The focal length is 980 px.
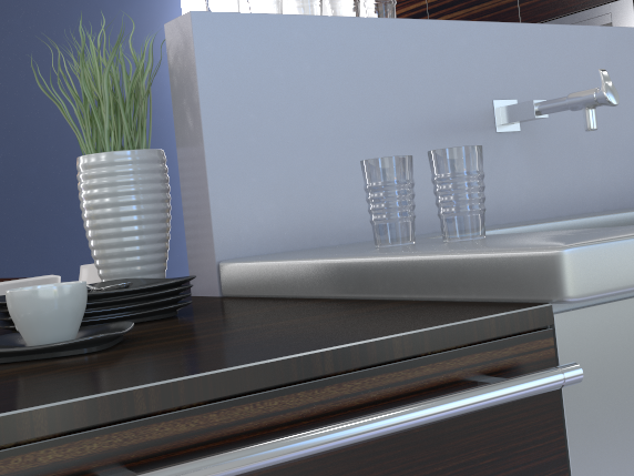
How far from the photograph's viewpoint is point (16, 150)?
7.75m

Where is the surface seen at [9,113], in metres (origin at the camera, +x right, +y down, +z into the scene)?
(-2.38, -0.97, 7.73)

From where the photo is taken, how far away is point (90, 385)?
75 centimetres

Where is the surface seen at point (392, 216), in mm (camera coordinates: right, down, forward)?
(100, -28, 1290)

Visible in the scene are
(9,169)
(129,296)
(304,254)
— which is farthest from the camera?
(9,169)

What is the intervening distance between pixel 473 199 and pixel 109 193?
650 millimetres

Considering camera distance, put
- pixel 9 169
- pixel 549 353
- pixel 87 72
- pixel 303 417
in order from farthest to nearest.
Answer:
pixel 9 169, pixel 87 72, pixel 549 353, pixel 303 417

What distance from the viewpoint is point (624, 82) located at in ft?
6.79

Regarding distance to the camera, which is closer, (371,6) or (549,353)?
(549,353)

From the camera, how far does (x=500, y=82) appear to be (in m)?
1.87

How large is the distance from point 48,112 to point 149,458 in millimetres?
7538

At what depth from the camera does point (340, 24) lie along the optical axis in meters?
1.68

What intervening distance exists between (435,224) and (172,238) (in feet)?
22.3

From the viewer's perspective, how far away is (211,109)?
154 centimetres

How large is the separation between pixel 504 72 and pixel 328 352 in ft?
3.96

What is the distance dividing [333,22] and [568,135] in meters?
0.59

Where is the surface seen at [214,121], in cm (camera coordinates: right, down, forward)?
(-16, -18, 154)

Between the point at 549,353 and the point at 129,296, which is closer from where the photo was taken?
the point at 549,353

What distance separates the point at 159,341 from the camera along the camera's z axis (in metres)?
1.00

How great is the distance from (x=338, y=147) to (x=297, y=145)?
8 cm

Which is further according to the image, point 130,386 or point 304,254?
point 304,254

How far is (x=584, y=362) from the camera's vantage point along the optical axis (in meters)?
0.96

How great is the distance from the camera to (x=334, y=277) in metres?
1.26
